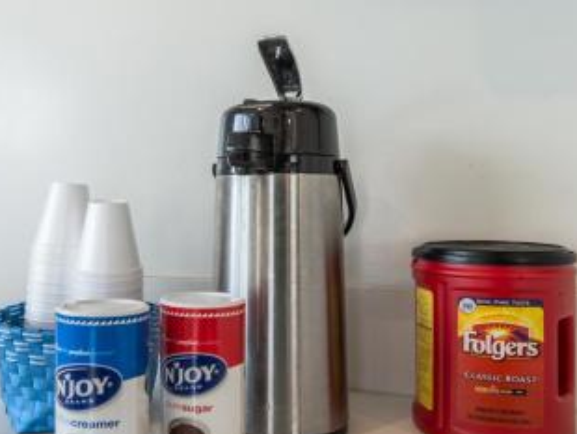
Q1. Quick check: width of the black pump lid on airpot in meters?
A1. About 0.129m, judging by the image.

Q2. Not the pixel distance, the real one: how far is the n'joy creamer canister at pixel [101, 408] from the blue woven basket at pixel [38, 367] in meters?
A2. Somewhere around 0.184m.

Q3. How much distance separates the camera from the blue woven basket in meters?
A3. That's 0.788m.

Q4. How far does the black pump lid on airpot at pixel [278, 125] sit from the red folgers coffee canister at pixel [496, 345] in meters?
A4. Best guess: 0.293m.

